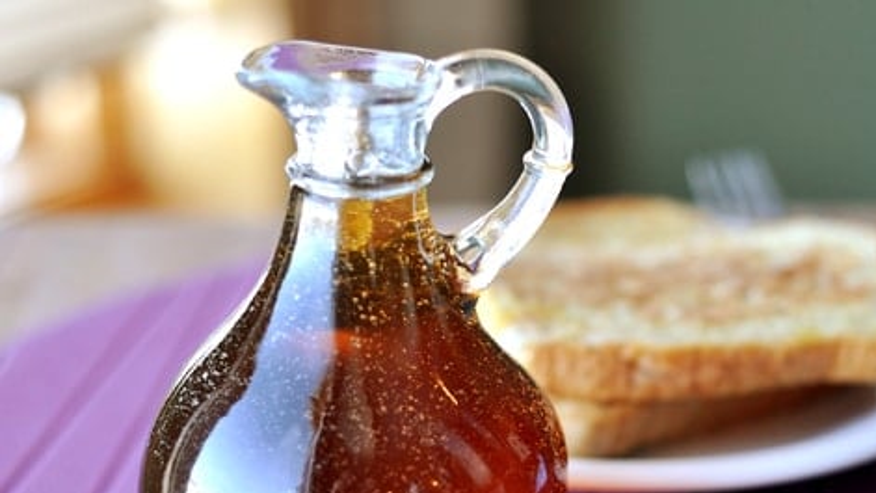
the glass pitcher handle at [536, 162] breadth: 1.3 inches
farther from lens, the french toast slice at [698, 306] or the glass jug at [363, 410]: The french toast slice
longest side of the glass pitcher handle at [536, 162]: 2.1 inches
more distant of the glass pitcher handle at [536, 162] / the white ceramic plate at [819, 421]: The white ceramic plate
